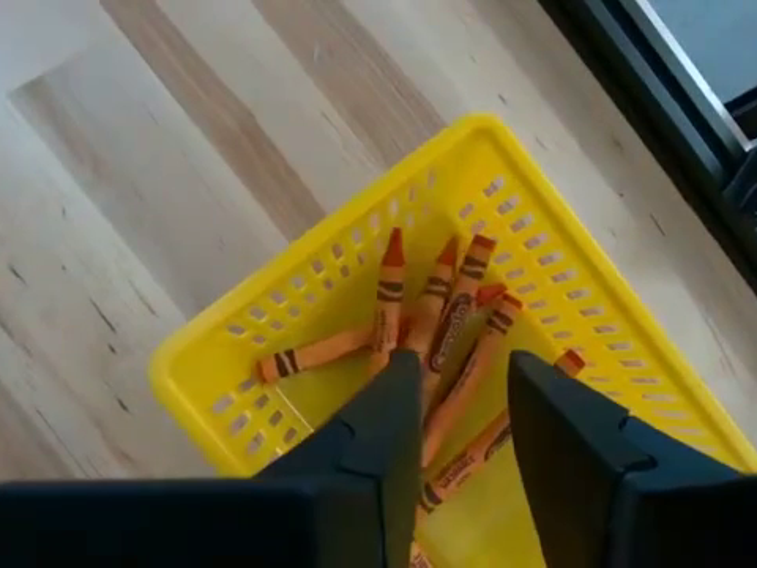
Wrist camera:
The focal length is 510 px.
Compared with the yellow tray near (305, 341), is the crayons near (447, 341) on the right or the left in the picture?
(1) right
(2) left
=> 1
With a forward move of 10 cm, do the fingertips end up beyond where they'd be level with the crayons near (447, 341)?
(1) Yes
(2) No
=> 1
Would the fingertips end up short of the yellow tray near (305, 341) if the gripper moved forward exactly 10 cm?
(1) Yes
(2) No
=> 2
